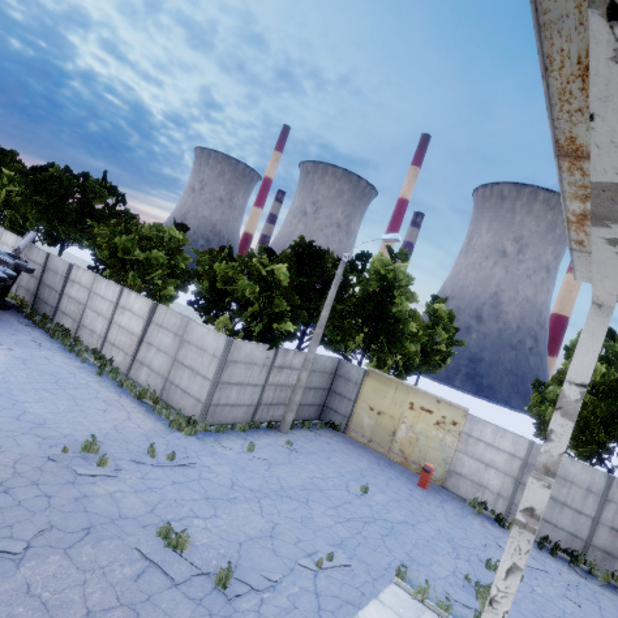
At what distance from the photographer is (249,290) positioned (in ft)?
65.2

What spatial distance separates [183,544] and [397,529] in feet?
24.4

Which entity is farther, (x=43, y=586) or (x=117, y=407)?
(x=117, y=407)

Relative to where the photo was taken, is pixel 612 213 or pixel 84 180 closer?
pixel 612 213

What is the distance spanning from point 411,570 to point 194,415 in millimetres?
9628

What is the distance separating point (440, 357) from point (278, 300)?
1958cm

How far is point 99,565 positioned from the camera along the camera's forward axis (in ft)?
27.7

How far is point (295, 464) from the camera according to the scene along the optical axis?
16392 millimetres

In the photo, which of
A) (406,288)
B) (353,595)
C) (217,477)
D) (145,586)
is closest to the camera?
(145,586)

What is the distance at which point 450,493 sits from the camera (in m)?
18.9

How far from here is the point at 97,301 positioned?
23.1 meters

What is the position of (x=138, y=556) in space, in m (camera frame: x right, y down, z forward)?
(-3.48, 5.14, 8.99)

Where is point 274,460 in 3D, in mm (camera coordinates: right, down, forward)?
(-1246, 5818, 16124)

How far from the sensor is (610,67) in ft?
5.88

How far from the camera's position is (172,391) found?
1837 cm

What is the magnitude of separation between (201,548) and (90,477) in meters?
3.66

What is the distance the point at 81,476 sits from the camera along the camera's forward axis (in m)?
11.2

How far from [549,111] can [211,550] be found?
10627mm

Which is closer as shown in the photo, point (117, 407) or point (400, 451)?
point (117, 407)

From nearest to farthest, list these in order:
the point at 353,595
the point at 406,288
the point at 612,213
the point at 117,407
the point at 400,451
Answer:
the point at 612,213
the point at 353,595
the point at 117,407
the point at 400,451
the point at 406,288

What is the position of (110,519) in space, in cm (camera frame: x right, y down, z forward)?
(-445, 478, 987)

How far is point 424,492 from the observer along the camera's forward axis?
17.9m

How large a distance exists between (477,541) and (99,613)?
41.3ft
